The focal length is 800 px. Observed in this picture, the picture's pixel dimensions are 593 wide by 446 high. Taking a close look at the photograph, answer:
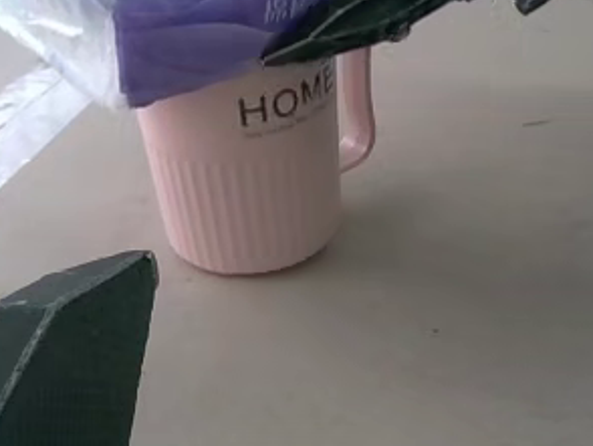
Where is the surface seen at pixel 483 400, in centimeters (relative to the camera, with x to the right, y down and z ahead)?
(6.1, 5.8, 25.7)

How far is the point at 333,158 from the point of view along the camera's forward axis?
0.310m

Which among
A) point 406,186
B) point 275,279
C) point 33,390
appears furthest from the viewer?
point 406,186

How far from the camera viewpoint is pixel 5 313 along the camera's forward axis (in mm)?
76

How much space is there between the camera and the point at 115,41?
21.4cm

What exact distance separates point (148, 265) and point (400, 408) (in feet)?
0.572

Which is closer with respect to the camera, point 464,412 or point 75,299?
point 75,299

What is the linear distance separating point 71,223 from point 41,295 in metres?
0.282

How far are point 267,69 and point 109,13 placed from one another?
6.3cm

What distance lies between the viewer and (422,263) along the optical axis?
321 mm

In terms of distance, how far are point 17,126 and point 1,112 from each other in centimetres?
2.2

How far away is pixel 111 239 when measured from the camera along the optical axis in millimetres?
340

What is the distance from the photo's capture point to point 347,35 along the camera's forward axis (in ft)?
0.789

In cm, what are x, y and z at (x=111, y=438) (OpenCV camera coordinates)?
(-1.9, 2.3, 8.5)

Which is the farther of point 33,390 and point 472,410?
point 472,410

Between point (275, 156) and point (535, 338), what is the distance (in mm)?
114

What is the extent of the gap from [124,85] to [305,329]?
0.115 meters

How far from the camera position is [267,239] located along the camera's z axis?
1.006ft

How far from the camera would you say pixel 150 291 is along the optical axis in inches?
3.89

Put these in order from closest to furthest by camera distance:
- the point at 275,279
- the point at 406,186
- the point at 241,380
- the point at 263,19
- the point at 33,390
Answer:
the point at 33,390, the point at 263,19, the point at 241,380, the point at 275,279, the point at 406,186

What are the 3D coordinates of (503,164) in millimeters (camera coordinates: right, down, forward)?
(102, -29, 388)

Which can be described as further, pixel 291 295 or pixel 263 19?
pixel 291 295

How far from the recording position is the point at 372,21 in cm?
24.1
